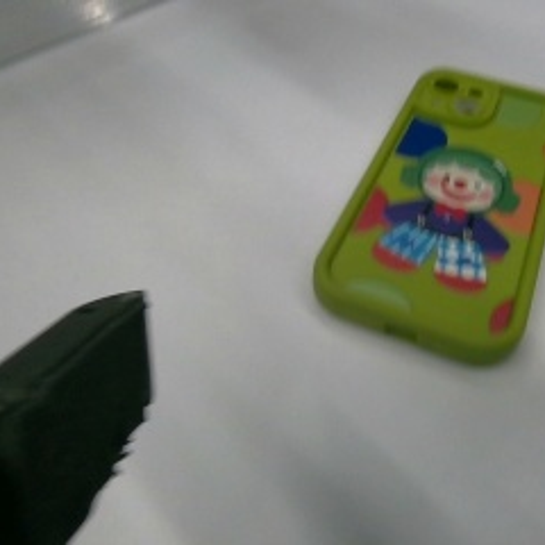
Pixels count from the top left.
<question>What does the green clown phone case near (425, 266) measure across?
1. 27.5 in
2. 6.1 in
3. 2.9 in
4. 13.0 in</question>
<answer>3.</answer>
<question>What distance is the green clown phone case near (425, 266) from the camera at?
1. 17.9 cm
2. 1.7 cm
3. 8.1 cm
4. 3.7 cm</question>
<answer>1.</answer>
